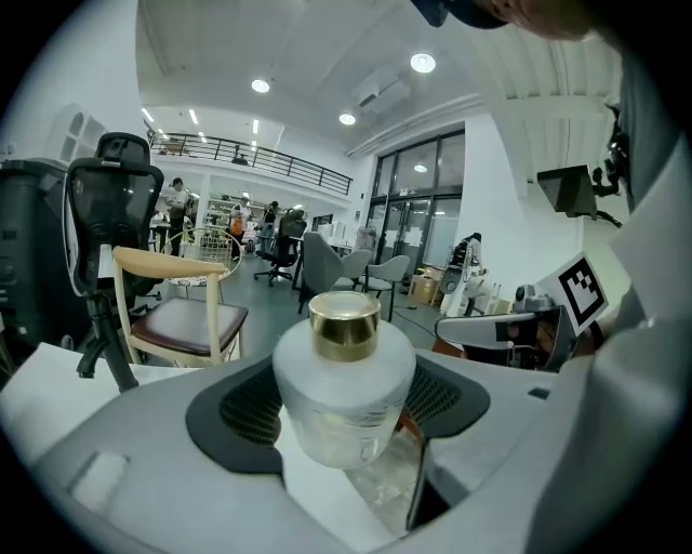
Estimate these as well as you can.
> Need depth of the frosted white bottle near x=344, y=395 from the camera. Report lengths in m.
0.050
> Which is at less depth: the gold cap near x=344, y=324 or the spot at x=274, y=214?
gold cap near x=344, y=324
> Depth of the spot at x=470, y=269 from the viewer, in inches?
90.3
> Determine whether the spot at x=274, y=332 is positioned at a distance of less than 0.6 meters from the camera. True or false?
false
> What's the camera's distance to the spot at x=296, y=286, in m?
2.367
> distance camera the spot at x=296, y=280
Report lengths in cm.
232.9
